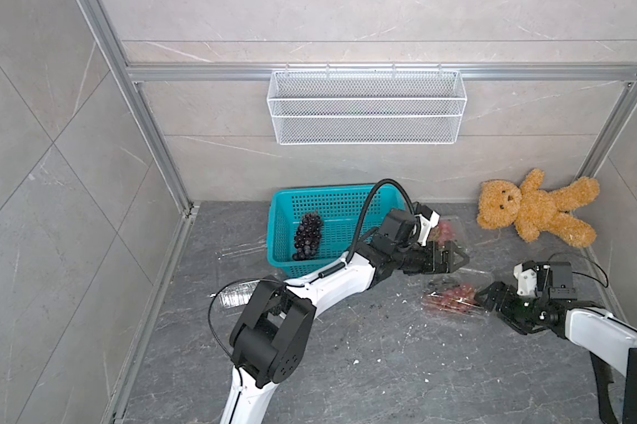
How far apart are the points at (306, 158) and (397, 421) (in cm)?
71.0
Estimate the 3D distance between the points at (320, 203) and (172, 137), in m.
0.435
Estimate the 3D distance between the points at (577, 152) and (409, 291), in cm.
61.5
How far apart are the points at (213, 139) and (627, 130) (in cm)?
108.1
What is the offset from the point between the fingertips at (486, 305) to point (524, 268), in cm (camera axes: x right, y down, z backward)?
6.8, -8.9, 5.0
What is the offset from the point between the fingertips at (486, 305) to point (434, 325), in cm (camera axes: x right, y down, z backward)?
-11.5, 5.5, -3.7
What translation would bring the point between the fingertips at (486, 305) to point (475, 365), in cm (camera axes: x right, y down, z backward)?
-3.4, 13.1, 3.0
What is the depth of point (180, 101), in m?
1.008
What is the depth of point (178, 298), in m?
1.026
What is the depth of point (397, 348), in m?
0.936
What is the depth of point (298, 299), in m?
0.573
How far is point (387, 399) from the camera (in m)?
0.866
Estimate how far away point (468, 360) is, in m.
0.922
